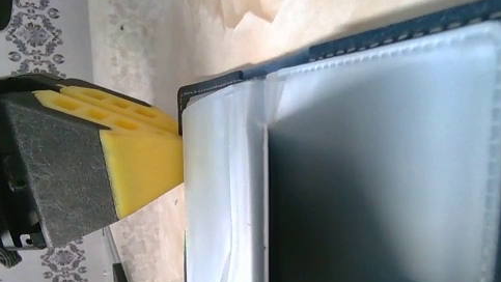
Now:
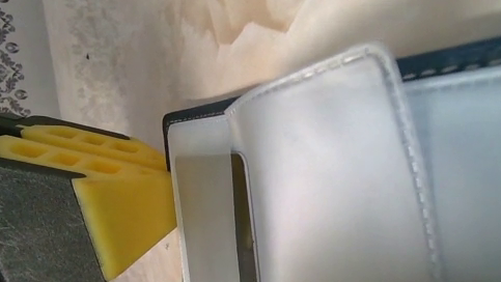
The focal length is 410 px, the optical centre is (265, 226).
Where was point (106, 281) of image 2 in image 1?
[118, 219]
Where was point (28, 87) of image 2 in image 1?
[65, 52]
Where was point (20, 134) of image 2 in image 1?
[60, 91]
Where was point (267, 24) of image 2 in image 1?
[259, 14]
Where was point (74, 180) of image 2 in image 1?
[101, 131]
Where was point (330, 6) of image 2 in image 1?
[300, 6]
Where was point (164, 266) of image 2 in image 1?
[172, 222]
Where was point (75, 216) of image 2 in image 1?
[97, 162]
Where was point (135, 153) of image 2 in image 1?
[153, 116]
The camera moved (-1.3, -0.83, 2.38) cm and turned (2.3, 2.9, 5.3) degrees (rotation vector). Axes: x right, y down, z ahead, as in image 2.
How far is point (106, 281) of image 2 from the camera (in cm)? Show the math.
Match in image 1: (118, 219)
Lens distortion: small
With the camera's turn undone = (118, 219) rotated by (-2.3, -2.9, -5.3) degrees = (95, 250)
Disparity in y = 250 - 281 = -31 px
Pixels from centre = 250 - 226 = 24 px
Depth = (focal length × move down - pixels from centre × move ahead) / disparity = (410 × (-0.83) - 24 × 2.38) / (-31) = (-340.3 - 57.12) / (-31) = -397.42 / (-31) = 12.8 cm
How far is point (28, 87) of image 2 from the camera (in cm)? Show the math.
Match in image 1: (65, 52)
Lens distortion: small
With the camera's turn undone = (65, 52) rotated by (-2.3, -2.9, -5.3) degrees = (27, 87)
Disparity in x = 27 - 28 = -1 px, too small to triangulate
Estimated depth ≈ 56.2 cm
